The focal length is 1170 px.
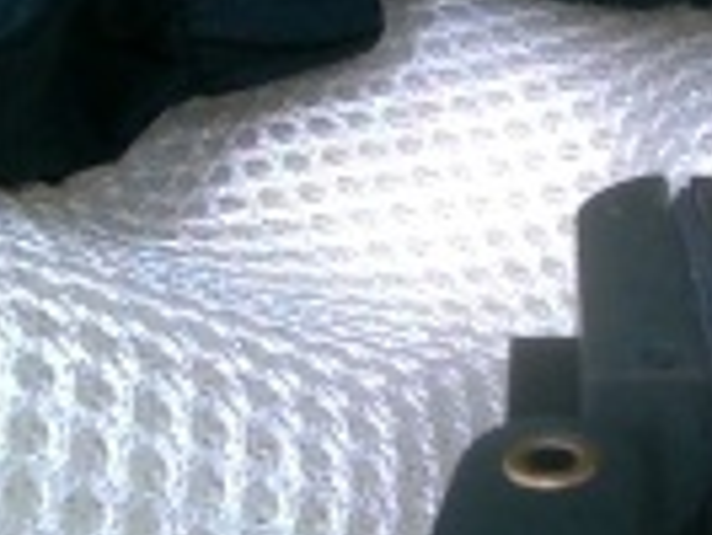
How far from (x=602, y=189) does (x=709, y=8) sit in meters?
0.026

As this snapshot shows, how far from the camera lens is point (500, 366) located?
0.098 metres

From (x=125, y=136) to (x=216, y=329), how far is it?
2.3 centimetres

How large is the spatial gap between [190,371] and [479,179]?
0.099 ft

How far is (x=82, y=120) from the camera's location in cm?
11.0

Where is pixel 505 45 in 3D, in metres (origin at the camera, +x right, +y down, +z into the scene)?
(0.015, -0.022, 0.113)

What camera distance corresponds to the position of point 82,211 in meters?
0.110

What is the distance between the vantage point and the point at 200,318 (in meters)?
0.100

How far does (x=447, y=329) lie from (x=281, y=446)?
0.67 inches

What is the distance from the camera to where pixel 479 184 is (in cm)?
10.5

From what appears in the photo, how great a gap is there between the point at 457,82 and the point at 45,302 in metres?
0.041

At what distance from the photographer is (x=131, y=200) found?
110 millimetres

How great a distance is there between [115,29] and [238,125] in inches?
0.58

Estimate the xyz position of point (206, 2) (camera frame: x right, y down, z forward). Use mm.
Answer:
(-14, -25, 114)

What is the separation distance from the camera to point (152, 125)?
11.3 centimetres

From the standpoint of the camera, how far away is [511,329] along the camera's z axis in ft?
0.329

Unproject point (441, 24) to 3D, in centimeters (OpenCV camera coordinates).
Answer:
(0.9, -2.4, 11.5)

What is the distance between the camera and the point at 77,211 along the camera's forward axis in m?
0.109
